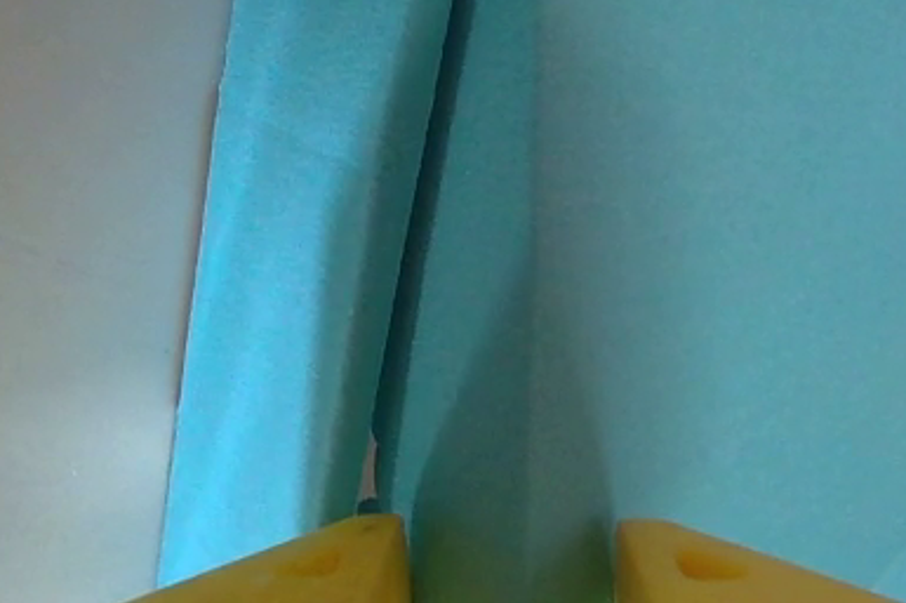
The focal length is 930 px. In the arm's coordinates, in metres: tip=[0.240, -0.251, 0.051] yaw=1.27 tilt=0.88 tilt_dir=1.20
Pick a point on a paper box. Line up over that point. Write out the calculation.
Paper box: pixel (730, 166)
Spot straight below the gripper: (503, 556)
Offset right in the picture ≈ 0.055 m
Offset up in the picture ≈ 0.021 m
Picture right, in the arm's axes = (cos(yaw), sin(yaw)) = (cos(1.27), sin(1.27)) = (0.296, 0.955)
Picture up, in the arm's axes = (-sin(yaw), cos(yaw)) = (-0.955, 0.296)
Move = offset right * picture right + offset up * picture up = 0.055 * (0.296, 0.955) + 0.021 * (-0.955, 0.296) = (-0.004, 0.059) m
Goal = tip + move = (0.240, -0.251) + (-0.004, 0.059) = (0.236, -0.192) m
Distance to move = sqrt((-0.004)^2 + 0.059^2) = 0.059 m
Lined up to begin with (within 0.02 m)? 0.059 >= 0.02, so no
